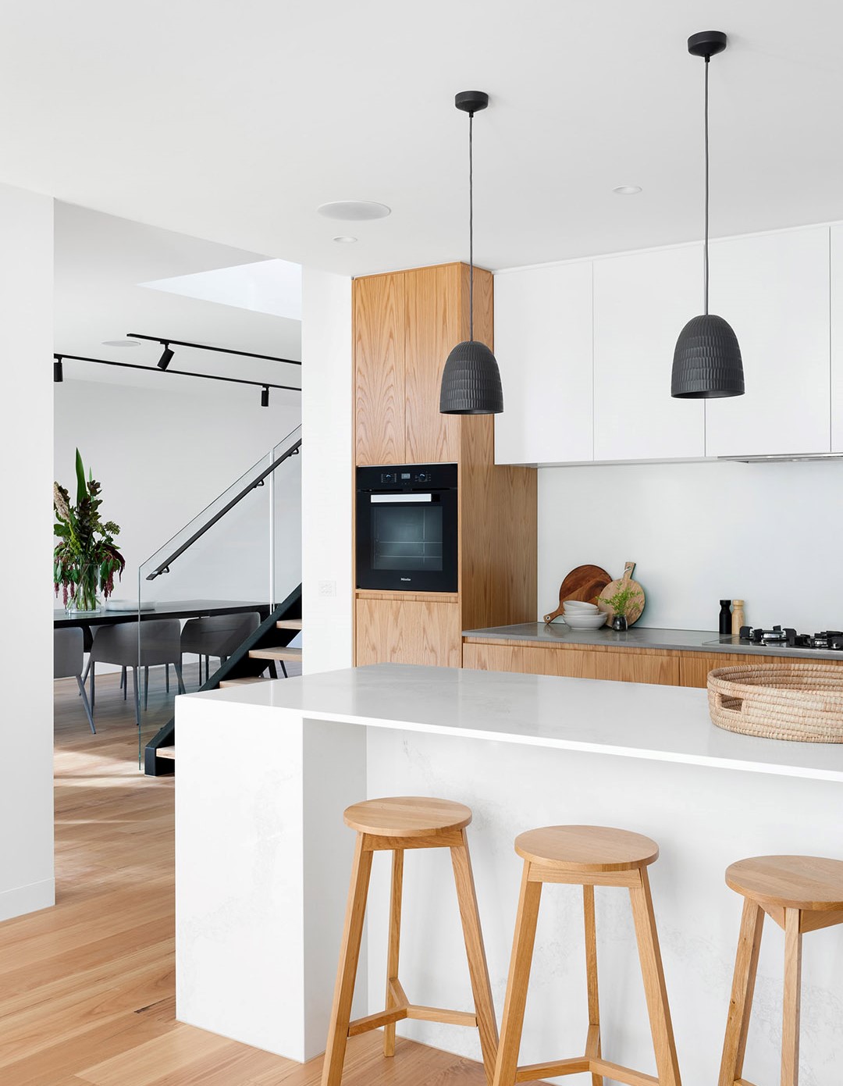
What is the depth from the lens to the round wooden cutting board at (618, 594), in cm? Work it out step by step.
Edge pixels: (627, 562), (627, 627)
Real size parallel to the image plane ≈ 30.2 cm
Size in pixels = 627 − 562 = 65 px
Focal length ≈ 1060 px
Distance = focal length × real size ÷ size in pixels = 1060 × 30.2 ÷ 65 = 492.5 cm
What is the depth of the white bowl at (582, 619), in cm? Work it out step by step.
Edge pixels: (562, 617), (607, 617)
Real size parallel to the image plane ≈ 20.1 cm
Size in pixels = 607 − 562 = 45 px
Distance = focal length × real size ÷ size in pixels = 1060 × 20.1 ÷ 45 = 473.5 cm
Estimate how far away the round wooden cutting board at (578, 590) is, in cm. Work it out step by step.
Edge pixels: (587, 564), (548, 624)
Real size parallel to the image plane ≈ 33.6 cm
Size in pixels = √((587 − 548)² + (624 − 564)²) = 72 px
Distance = focal length × real size ÷ size in pixels = 1060 × 33.6 ÷ 72 = 494.7 cm
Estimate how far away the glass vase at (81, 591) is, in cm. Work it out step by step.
Edge pixels: (83, 564), (82, 612)
Real size parallel to the image plane ≈ 33.4 cm
Size in pixels = √((83 − 82)² + (612 − 564)²) = 48 px
Distance = focal length × real size ÷ size in pixels = 1060 × 33.4 ÷ 48 = 737.6 cm
